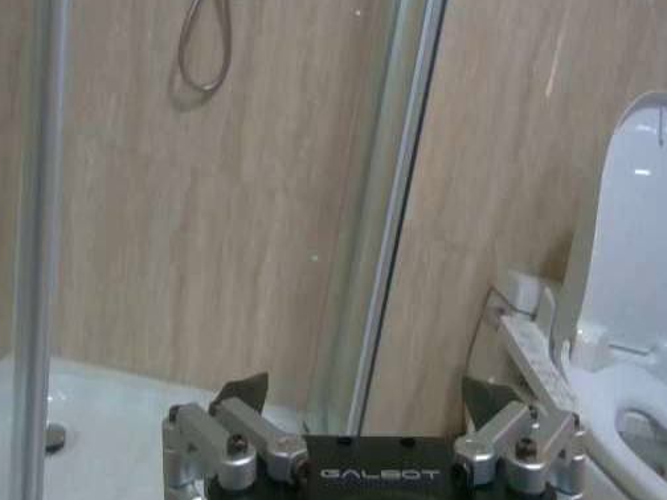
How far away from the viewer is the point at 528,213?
122.3cm

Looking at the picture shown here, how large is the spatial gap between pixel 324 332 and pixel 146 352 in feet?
1.57

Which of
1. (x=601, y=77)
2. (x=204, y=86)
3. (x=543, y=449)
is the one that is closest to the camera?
(x=543, y=449)

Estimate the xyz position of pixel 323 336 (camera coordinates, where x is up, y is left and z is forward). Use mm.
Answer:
(-175, 25, 1178)

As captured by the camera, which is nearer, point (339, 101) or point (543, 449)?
point (543, 449)

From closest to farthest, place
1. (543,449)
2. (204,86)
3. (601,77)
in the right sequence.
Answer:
(543,449)
(204,86)
(601,77)

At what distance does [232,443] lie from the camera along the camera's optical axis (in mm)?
142

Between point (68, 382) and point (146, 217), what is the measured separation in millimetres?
373

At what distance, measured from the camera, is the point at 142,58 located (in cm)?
105.2

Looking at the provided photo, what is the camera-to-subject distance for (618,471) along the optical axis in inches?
30.17

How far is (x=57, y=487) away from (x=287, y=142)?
0.77 m

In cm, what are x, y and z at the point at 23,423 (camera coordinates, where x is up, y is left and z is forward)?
(-12.4, 29.5, 41.9)

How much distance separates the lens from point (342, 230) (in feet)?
3.78

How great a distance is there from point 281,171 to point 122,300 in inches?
19.12

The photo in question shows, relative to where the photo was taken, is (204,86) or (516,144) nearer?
(204,86)

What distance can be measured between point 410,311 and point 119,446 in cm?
78.3

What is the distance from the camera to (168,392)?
3.853 feet

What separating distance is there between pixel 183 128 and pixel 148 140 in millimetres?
87

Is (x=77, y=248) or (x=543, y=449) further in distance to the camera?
(x=77, y=248)

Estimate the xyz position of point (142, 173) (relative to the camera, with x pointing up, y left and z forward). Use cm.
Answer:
(14.4, 47.8, 109.4)

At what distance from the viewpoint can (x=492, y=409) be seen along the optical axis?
175 mm

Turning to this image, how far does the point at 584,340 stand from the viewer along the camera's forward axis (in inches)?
37.05

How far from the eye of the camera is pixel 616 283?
3.151ft
